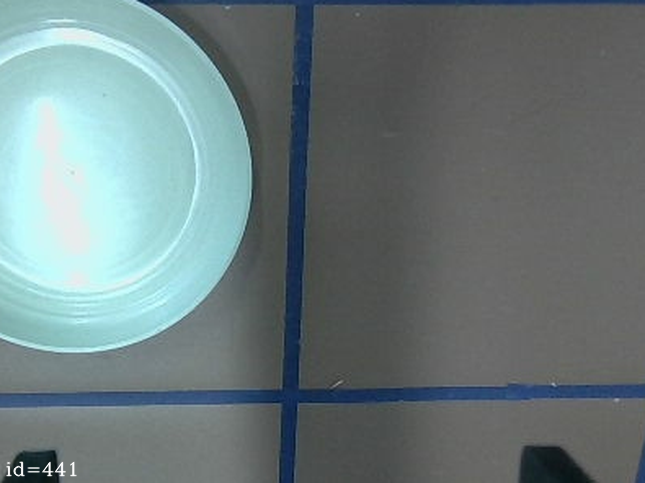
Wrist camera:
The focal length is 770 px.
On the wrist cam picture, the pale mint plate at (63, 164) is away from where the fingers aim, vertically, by 0.046 meters up.
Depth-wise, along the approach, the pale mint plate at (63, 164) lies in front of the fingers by 0.272 meters.
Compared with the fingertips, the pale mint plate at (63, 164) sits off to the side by 0.111 meters left.
